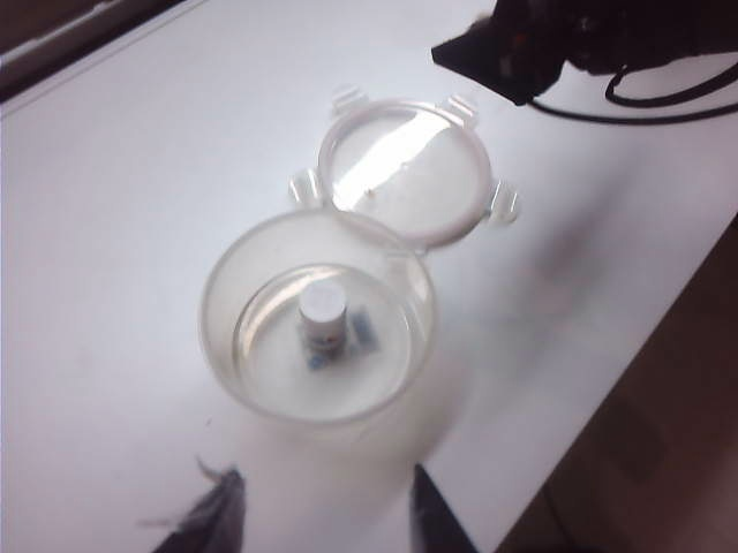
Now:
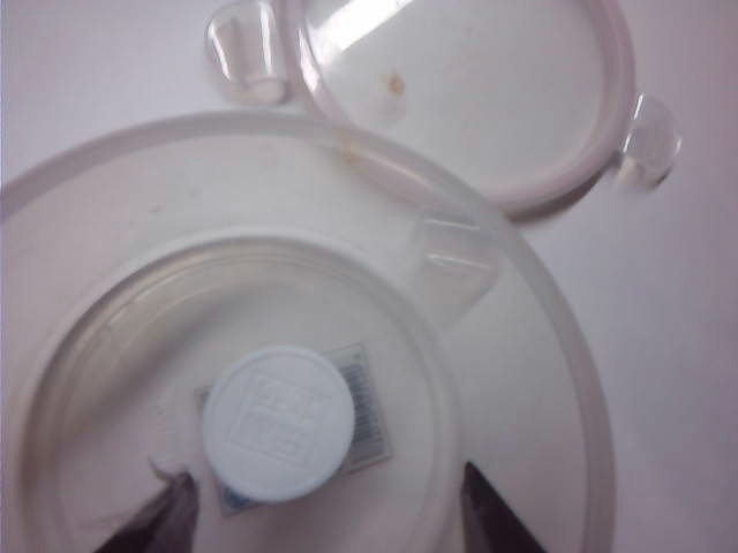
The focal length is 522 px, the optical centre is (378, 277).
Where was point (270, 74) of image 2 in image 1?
[316, 197]
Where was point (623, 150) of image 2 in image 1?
[491, 208]
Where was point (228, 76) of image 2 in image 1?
[298, 200]
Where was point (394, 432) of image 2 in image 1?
[381, 339]
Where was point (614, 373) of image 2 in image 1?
[490, 311]
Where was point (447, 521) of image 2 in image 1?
[408, 375]
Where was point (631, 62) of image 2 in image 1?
[491, 166]
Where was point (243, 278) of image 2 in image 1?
[311, 280]
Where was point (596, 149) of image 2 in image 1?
[473, 209]
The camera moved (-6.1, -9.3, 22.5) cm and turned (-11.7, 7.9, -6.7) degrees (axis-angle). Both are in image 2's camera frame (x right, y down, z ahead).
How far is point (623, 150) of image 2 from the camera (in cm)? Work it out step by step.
Same point in image 1: (491, 208)
Lens distortion: small
Corrected for the turn = (491, 208) rotated by (11.7, -7.9, 6.7) degrees = (435, 108)
Shift in x = 435 - 623 = -188 px
Pixels from centre = 435 - 378 = 57 px
Depth = (focal length * move right - pixels from centre * move ahead) / shift = (522 * (-6.1) - 57 * 22.5) / (-188) = (-3184.2 - 1282.5) / (-188) = -4466.7 / (-188) = 23.8 cm
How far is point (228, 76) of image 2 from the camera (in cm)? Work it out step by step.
Same point in image 1: (298, 200)
Lens distortion: small
Corrected for the turn = (298, 200) rotated by (11.7, -7.9, 6.7) degrees = (233, 67)
Shift in y = 67 - 76 = -9 px, too small to triangulate
Depth ≈ 19.6 cm
